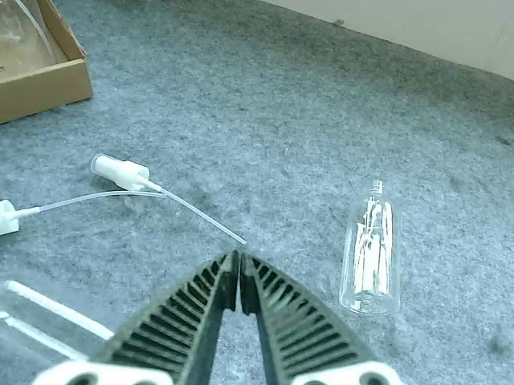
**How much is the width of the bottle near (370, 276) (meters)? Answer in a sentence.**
Width-wise, the bottle near (370, 276) comes in at 0.047 meters.

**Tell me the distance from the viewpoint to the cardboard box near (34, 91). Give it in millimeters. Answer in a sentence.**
The cardboard box near (34, 91) sits 298 millimeters from the camera.

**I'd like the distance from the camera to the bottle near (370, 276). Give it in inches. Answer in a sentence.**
Measured from the camera, the bottle near (370, 276) is 11.3 inches away.

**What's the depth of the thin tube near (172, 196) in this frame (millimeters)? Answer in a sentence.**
The thin tube near (172, 196) appears at a camera distance of 290 millimeters.

